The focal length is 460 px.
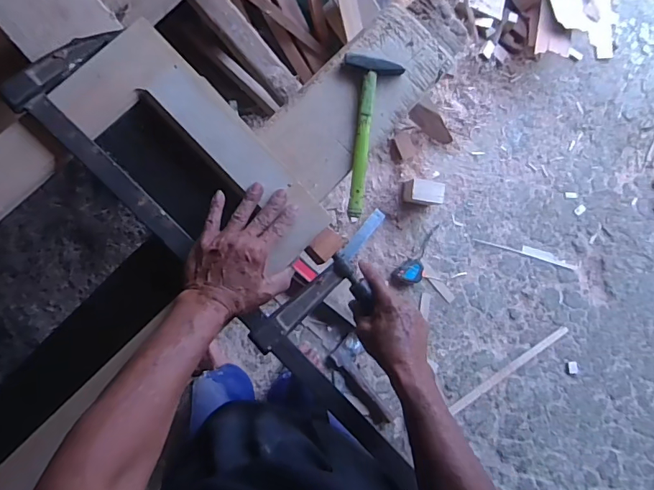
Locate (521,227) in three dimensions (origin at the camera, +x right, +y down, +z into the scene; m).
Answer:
(0.611, -0.055, 1.441)

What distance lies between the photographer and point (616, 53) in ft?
4.879

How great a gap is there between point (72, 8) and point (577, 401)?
5.266 ft

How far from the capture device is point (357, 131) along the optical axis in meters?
0.681

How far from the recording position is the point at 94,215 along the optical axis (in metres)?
1.151

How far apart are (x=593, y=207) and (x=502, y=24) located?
64.2cm

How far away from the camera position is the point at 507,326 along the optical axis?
1.425 metres

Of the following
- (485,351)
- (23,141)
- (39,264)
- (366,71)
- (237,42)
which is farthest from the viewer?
(485,351)

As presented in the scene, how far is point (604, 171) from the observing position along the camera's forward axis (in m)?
1.481

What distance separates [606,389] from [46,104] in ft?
5.342

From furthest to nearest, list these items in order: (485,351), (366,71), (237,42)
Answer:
1. (485,351)
2. (237,42)
3. (366,71)

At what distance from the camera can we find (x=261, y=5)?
0.946 metres

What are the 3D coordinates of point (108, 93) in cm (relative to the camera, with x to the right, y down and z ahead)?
(-26.5, -18.3, 55.6)

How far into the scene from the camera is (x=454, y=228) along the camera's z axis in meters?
1.420

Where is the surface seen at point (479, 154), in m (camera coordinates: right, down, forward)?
(0.480, -0.284, 1.443)

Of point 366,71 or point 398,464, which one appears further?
point 366,71

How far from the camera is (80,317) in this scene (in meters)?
0.612

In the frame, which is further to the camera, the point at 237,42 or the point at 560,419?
the point at 560,419

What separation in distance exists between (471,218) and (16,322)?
124.3cm

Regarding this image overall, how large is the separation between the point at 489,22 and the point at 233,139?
1.137 meters

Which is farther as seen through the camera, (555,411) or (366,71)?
(555,411)

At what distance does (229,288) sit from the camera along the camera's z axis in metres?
0.524

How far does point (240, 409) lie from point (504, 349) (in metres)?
1.049
